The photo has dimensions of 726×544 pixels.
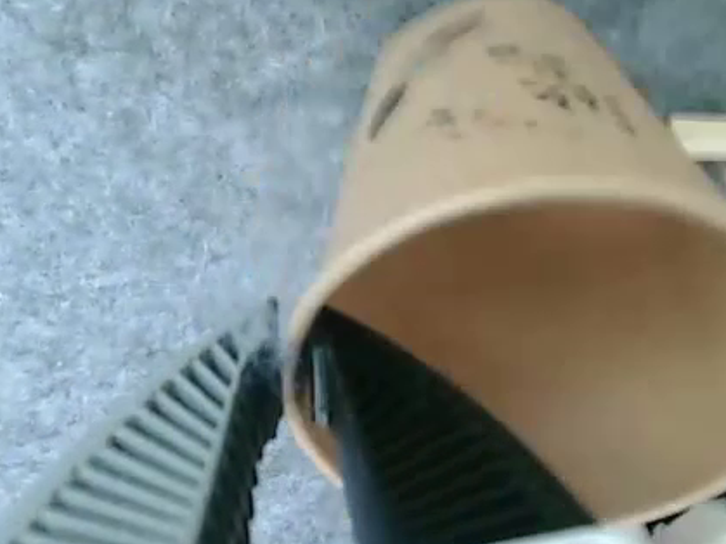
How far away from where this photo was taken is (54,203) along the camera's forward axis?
0.19m

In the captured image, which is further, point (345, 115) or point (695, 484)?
point (345, 115)

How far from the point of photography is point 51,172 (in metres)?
0.18

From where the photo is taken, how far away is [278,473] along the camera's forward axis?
234 millimetres

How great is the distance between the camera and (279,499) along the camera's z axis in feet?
0.79

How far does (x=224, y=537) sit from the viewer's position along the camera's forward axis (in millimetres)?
94

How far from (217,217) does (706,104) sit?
0.392ft

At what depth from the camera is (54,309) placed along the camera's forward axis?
0.661 ft

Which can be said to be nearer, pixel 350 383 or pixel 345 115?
pixel 350 383

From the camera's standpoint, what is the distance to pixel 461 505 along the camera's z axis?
9.0 cm

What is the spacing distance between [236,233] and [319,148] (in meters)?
0.03

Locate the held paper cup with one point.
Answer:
[562,314]

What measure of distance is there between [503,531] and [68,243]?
0.14m

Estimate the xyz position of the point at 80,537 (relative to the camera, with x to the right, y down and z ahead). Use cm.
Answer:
(-3.0, 2.9, 8.6)

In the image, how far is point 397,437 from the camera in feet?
0.33

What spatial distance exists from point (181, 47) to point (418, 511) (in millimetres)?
123

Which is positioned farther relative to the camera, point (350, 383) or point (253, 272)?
point (253, 272)

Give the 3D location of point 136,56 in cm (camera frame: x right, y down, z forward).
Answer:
(-5.1, -4.8, 17.3)
